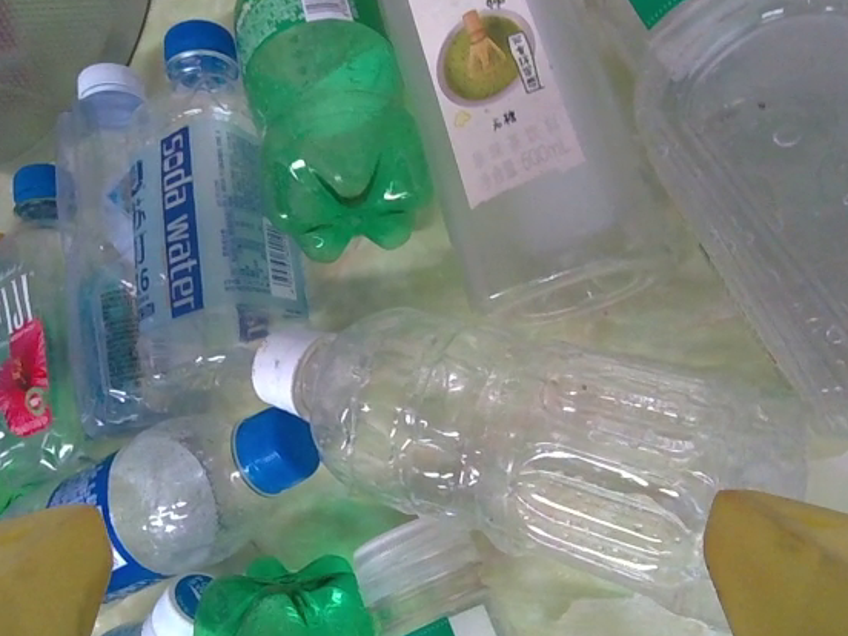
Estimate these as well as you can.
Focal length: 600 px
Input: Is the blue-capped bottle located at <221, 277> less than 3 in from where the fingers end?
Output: no
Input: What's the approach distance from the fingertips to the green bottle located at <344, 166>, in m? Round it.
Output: Approx. 0.12 m.
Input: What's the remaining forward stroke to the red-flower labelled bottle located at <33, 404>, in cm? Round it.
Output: Approximately 15 cm.
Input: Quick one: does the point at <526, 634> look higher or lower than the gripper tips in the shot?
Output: In the shot, the point at <526, 634> appears lower than the gripper tips.
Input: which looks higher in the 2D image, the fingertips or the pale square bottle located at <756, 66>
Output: The pale square bottle located at <756, 66> is higher in the 2D image.
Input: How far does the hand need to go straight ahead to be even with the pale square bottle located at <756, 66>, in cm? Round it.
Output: 8 cm ahead.
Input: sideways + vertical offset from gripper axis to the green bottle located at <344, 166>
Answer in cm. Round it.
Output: The gripper should go 2 cm left and 3 cm up.
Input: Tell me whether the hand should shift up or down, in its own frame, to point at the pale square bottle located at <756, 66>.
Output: The gripper should go up.
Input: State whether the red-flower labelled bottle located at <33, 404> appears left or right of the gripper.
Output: Left for the red-flower labelled bottle located at <33, 404>.
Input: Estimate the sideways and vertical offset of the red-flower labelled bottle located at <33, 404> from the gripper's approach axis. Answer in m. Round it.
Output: Shift 0.16 m left and 0.08 m down.
